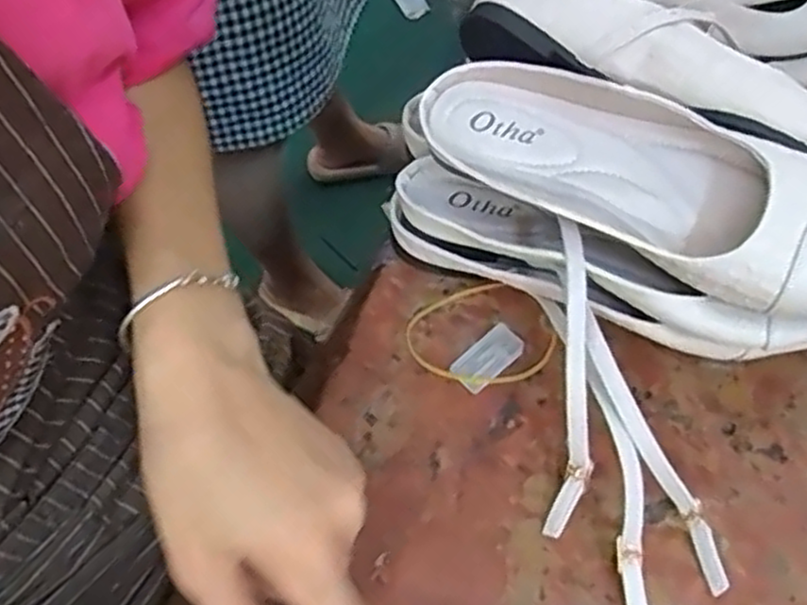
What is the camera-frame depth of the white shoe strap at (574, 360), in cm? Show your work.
Opposite edges: (576, 223), (560, 536)
Actual size across the view ≈ 14.1 cm
Apparent size = √((576 - 560)² + (536 - 223)²) = 313 px
Focal length ≈ 740 px
Depth = focal length × actual size / apparent size = 740 × 14.1 / 313 = 33.3 cm
